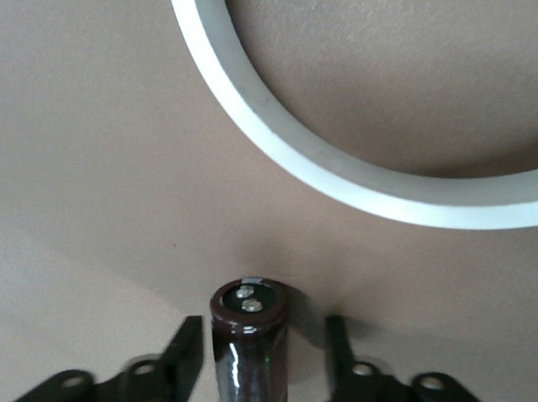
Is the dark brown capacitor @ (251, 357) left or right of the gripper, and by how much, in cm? left: 0.2
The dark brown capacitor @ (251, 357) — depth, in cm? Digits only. 13.5
